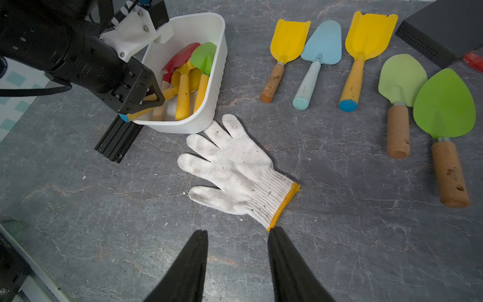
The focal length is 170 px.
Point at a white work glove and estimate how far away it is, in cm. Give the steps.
Location: (255, 192)
Endpoints: (205, 205), (263, 151)
Span in pixels = sqrt((263 - 205)^2 + (205 - 151)^2) = 79 px
Real span ≈ 12.6 cm
Distance from the camera = focal length * real span / span in pixels = 170 * 12.6 / 79 = 27.1 cm
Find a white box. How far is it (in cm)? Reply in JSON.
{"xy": [198, 27], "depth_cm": 37.8}
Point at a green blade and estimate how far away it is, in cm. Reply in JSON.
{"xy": [403, 78], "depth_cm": 28.8}
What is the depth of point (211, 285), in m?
0.246
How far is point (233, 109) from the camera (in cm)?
34.0
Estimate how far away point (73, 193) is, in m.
0.352
